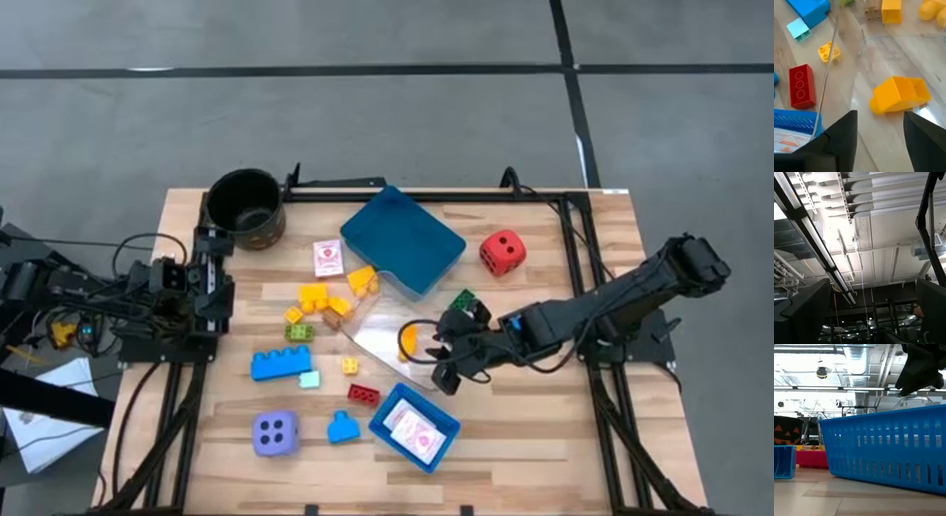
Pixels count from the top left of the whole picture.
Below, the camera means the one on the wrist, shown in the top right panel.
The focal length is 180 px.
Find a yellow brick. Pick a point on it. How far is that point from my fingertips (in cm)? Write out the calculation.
Where the fingertips would meet: at (881, 118), depth ~ 10.9 cm
Yellow brick: at (900, 94), depth ~ 20.6 cm
Ahead = object depth - fingertip depth = 20.6 - 10.9 = 9.7 cm
Right of the fingertips ~ 3.1 cm
Down from the fingertips ~ -1.1 cm
Total distance = sqrt(ahead**2 + right**2 + down**2) = sqrt(9.7**2 + 3.1**2 + (-1.1)**2) = 10.2 cm
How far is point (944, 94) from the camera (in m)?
0.25
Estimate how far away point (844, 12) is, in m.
0.35
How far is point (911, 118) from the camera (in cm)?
9.4
